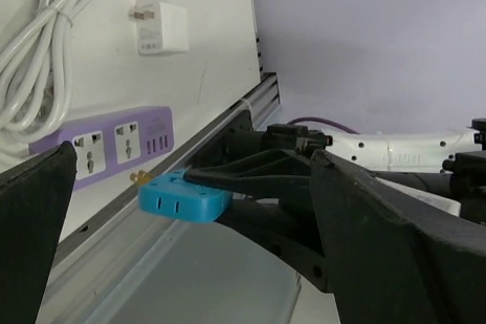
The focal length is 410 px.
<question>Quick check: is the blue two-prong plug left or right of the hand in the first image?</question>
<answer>left</answer>
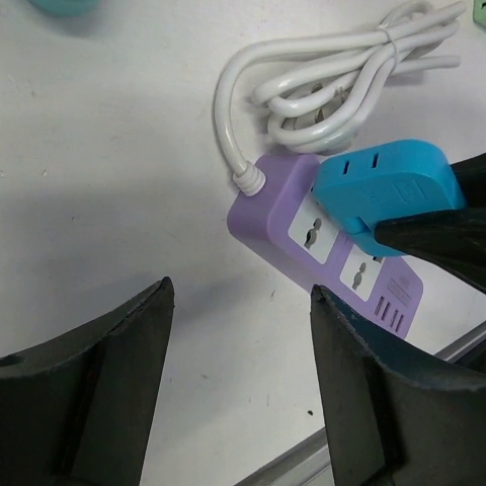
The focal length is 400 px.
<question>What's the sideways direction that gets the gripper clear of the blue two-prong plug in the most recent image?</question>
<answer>left</answer>
